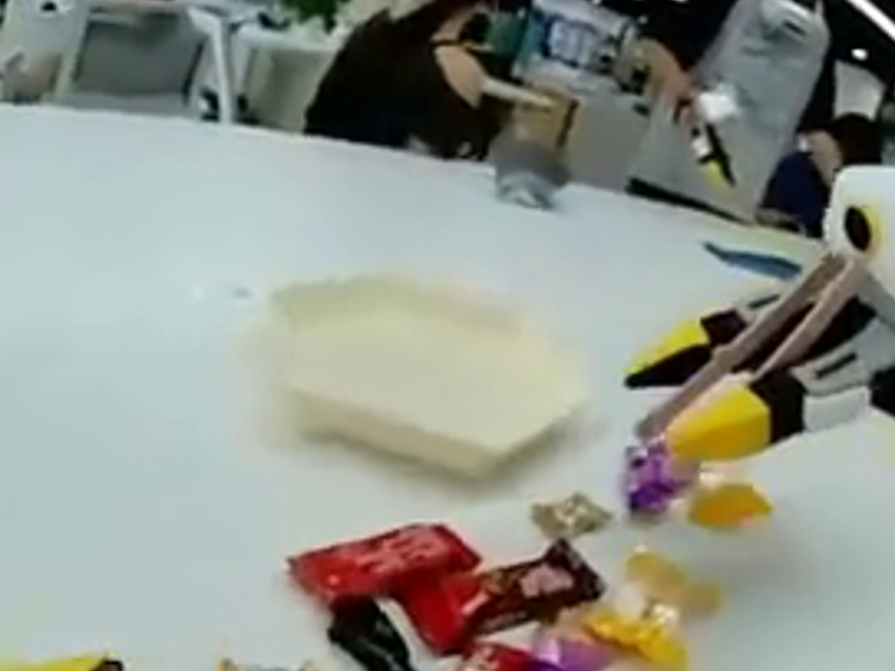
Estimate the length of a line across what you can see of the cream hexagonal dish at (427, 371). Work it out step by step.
Real span ≈ 20.1 cm
Edge pixels: (280, 330), (572, 413)
Apparent span = √((572 - 280)² + (413 - 330)²) = 304 px
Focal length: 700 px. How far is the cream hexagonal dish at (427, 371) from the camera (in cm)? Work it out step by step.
Depth = focal length · real span / apparent span = 700 · 20.1 / 304 = 46.3 cm
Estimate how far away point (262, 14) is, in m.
2.942
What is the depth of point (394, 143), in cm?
118.9
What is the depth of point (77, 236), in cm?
49.1
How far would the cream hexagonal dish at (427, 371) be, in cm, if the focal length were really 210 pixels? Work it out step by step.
Depth = focal length · real span / apparent span = 210 · 20.1 / 304 = 13.9 cm
